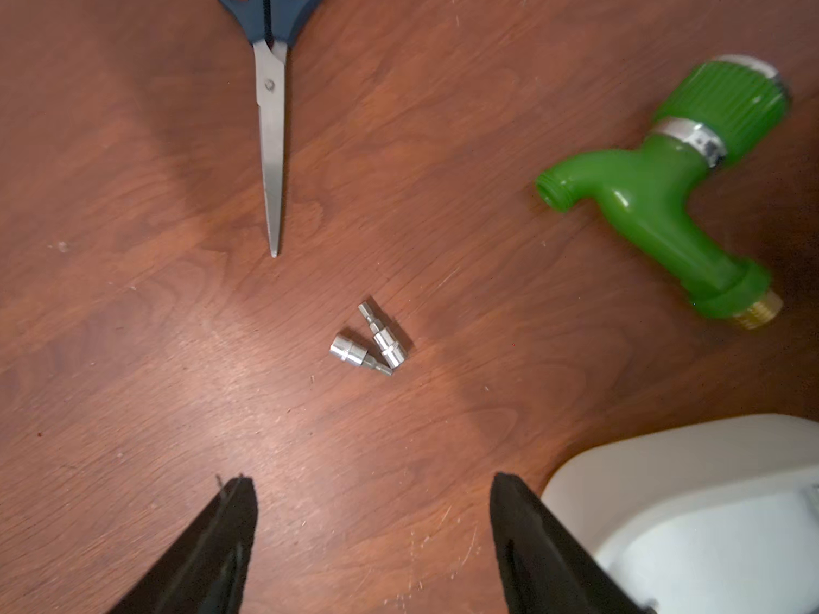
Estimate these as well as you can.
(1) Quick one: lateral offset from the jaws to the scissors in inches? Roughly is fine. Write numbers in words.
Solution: left two inches
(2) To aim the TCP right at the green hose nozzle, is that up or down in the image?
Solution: up
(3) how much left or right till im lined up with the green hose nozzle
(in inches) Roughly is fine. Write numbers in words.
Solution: right five inches
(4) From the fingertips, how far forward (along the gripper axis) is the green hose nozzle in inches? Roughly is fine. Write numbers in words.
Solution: four inches
